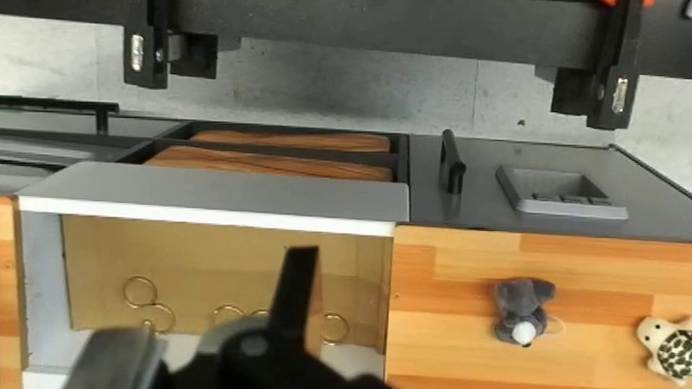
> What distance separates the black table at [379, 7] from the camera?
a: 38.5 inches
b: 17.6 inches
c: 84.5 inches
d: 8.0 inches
b: 17.6 inches
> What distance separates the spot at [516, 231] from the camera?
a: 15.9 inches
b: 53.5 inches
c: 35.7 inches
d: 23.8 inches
d: 23.8 inches
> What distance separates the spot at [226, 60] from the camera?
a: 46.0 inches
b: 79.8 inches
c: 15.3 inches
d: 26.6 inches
a: 46.0 inches
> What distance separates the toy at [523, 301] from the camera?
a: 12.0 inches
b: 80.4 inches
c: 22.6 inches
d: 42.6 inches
c: 22.6 inches
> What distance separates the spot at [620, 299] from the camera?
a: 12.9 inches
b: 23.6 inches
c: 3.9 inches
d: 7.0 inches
b: 23.6 inches
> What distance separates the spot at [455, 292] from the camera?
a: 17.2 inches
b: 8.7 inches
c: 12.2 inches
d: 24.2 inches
d: 24.2 inches
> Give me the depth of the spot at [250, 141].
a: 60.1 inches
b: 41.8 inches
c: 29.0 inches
b: 41.8 inches
